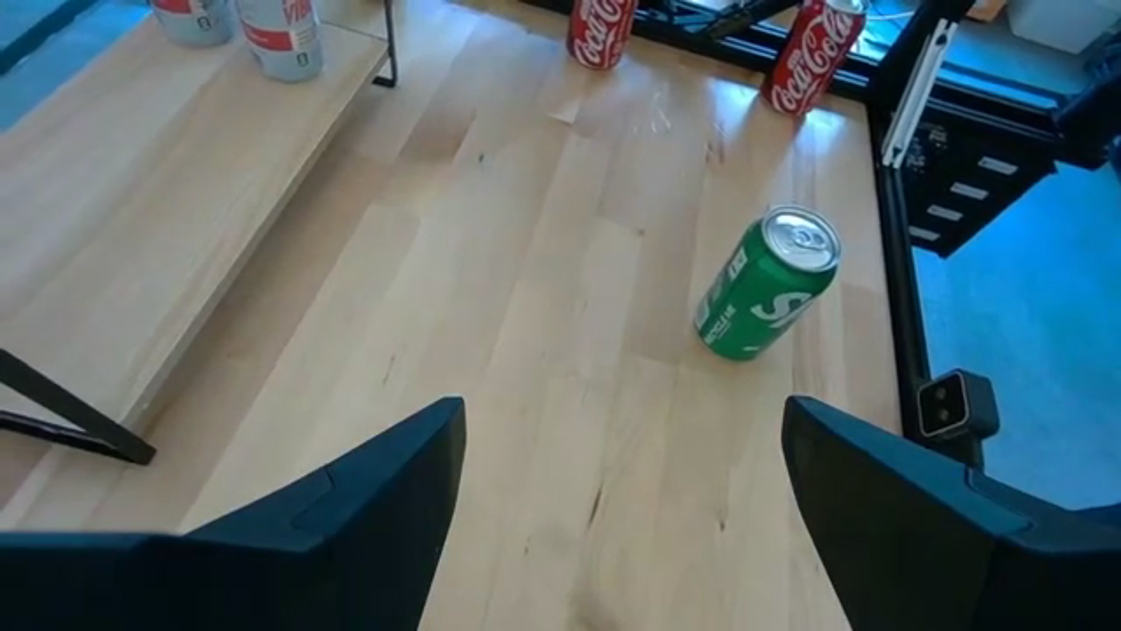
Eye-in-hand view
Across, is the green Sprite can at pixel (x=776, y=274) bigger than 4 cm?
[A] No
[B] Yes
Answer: [B]
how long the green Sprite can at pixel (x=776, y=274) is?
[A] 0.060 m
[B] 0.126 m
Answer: [B]
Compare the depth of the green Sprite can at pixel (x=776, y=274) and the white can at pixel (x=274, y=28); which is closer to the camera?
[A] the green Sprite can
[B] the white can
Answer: [A]
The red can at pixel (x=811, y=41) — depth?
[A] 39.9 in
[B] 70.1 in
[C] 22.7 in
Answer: [C]
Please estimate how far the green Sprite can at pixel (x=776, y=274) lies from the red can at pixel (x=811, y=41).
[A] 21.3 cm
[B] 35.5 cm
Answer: [B]
